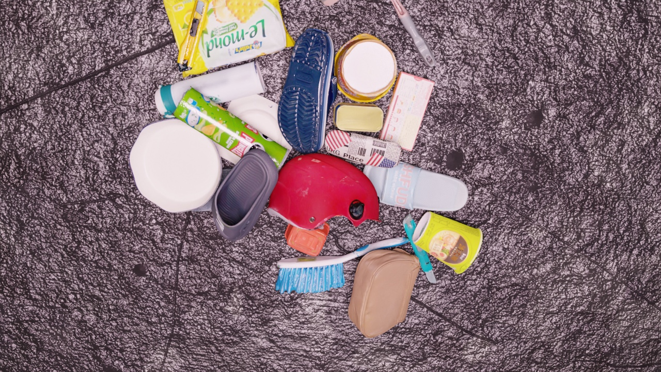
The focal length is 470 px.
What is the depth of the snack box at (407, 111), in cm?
102.9
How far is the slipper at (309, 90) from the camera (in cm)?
98.6
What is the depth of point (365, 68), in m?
0.913
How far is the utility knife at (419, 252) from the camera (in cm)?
110.5
